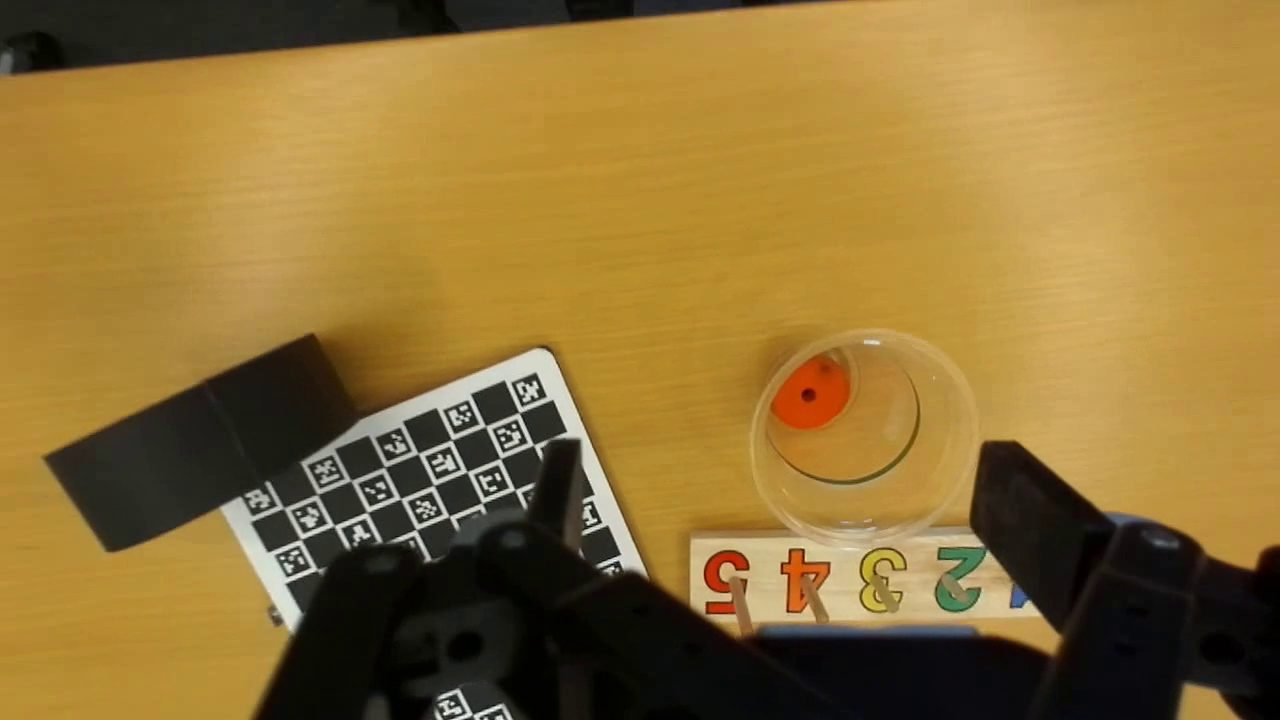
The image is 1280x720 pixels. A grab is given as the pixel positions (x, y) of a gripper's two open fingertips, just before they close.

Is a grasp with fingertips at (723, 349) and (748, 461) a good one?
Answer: No

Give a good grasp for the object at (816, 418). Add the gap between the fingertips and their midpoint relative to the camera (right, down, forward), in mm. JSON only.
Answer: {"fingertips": [[779, 333], [812, 442]], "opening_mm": 66, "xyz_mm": [84, 13, 402]}

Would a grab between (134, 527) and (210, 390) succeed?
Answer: No

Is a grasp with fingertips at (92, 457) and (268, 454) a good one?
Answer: No

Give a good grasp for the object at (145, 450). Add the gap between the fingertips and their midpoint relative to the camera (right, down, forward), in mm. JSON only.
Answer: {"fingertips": [[159, 372], [247, 512]], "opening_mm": 71, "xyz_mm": [-191, 35, 320]}

